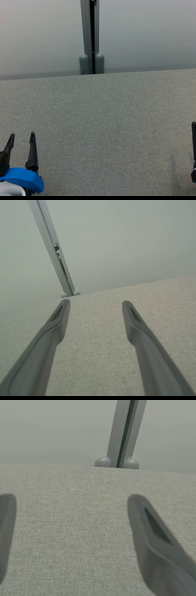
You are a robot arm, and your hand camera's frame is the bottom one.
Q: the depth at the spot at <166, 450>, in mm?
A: 720 mm.
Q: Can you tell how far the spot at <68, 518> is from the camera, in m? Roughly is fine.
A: 0.30 m.
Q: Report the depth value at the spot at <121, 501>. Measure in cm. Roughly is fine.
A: 34 cm.
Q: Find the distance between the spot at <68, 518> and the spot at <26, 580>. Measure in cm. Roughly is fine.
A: 9 cm.
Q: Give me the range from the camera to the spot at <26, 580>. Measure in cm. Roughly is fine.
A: 23 cm.
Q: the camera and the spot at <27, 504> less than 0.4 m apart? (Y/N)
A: Y.
